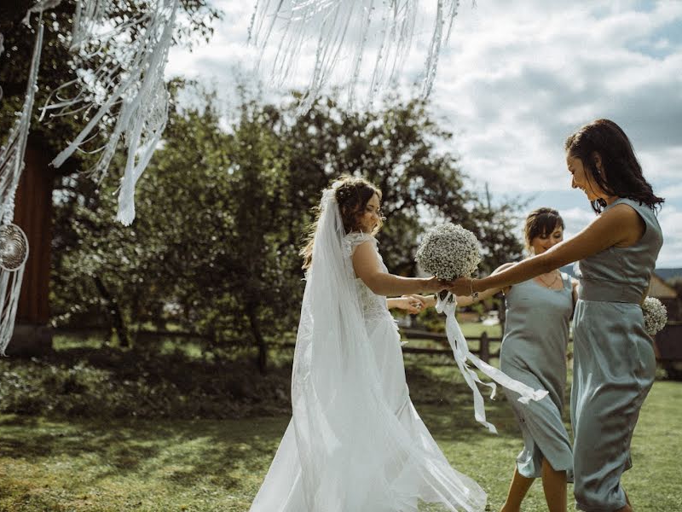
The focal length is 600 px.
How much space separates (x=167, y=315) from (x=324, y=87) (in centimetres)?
1722

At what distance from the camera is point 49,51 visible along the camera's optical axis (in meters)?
7.20

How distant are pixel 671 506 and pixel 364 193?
3.64 meters

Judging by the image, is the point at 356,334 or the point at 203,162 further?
the point at 203,162

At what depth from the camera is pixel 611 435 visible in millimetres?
2946

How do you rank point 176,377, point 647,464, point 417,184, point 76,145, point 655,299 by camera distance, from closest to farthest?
point 76,145
point 655,299
point 647,464
point 176,377
point 417,184

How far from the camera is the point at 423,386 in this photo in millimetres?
14438

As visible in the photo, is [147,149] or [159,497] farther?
[159,497]

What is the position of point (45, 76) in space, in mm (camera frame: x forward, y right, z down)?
(7494, -3703, -2250)

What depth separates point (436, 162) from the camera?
57.4 ft

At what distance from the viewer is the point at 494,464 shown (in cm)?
644

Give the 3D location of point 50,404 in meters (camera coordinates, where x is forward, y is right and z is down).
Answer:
(9.24, -4.49, 2.29)

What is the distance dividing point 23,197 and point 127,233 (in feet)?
9.23

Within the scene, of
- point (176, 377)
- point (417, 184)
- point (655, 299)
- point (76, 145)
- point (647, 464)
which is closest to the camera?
point (76, 145)

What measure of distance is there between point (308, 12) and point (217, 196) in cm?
960

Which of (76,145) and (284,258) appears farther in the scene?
(284,258)

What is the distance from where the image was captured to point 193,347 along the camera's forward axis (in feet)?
66.7

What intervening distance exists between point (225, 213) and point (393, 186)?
666 centimetres

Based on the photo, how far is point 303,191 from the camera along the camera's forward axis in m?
16.7

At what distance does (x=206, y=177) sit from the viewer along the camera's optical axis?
1239cm

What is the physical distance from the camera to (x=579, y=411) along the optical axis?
10.1ft

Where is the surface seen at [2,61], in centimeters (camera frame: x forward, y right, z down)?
(684, -387, -223)

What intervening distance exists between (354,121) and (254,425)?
1063cm
